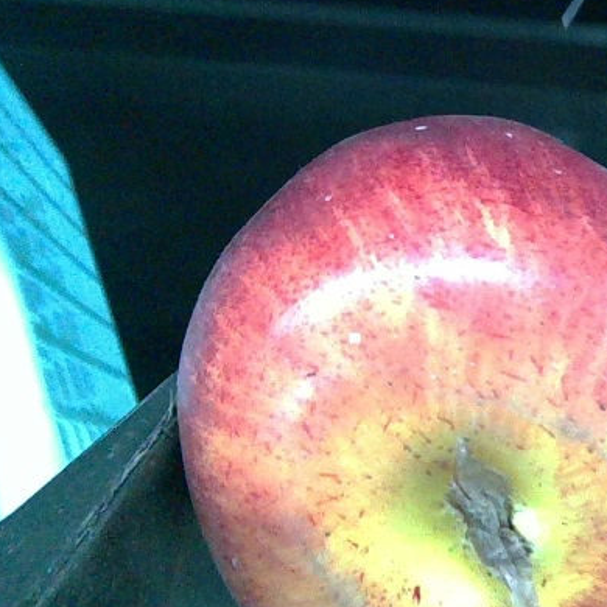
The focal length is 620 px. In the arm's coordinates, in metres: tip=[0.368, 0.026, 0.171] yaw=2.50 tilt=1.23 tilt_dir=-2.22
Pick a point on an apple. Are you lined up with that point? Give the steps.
Apple: pixel (464, 330)
Where the gripper would land, going straight down: (442, 384)
Offset right in the picture ≈ -0.002 m
Offset up in the picture ≈ -0.016 m, after correcting for the viewing angle (in raw pixels, the point is above the landing spot)
Picture right, in the arm's axes = (cos(yaw), sin(yaw)) = (cos(2.50), sin(2.50)) = (-0.801, 0.598)
Picture up, in the arm's axes = (-sin(yaw), cos(yaw)) = (-0.598, -0.801)
Move = offset right × picture right + offset up × picture up = -0.002 × (-0.801, 0.598) + (-0.016) × (-0.598, -0.801) = (0.011, 0.012) m
New position = tip + move = (0.368, 0.026) + (0.011, 0.012) = (0.379, 0.038) m
Length of the move = √(0.011² + 0.012²) = 0.016 m
Lined up (within 0.02 m)? 0.016 < 0.02, so yes
